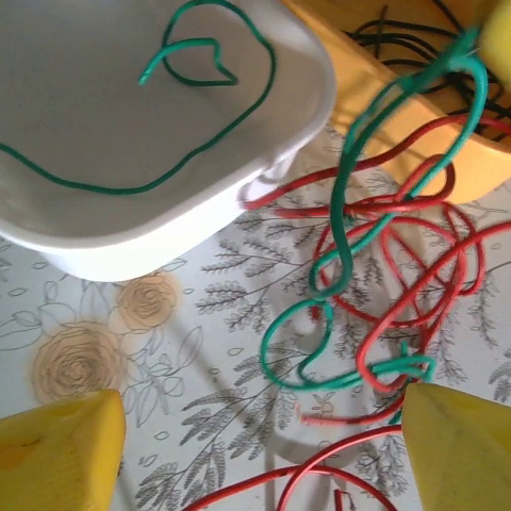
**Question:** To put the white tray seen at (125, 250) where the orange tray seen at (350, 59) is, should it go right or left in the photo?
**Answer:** right

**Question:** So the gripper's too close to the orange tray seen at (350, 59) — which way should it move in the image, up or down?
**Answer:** down

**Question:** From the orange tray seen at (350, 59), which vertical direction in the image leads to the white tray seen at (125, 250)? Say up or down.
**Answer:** down

